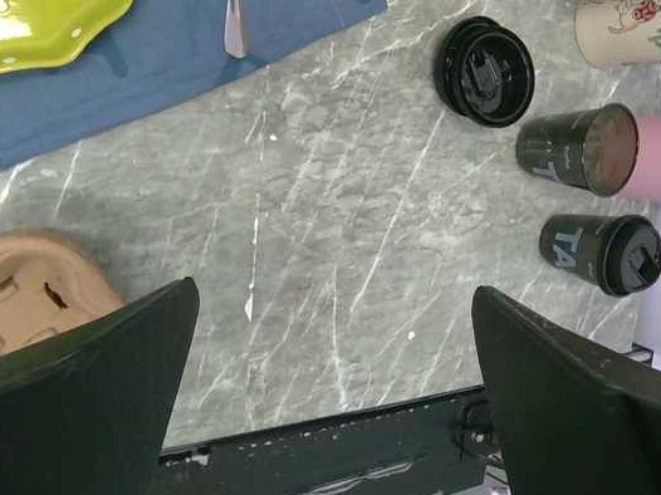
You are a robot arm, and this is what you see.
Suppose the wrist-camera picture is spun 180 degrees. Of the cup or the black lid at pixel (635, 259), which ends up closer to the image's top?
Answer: the black lid
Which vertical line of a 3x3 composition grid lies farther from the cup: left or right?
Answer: left
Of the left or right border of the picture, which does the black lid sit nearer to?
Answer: right
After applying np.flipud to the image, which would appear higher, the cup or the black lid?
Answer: the black lid
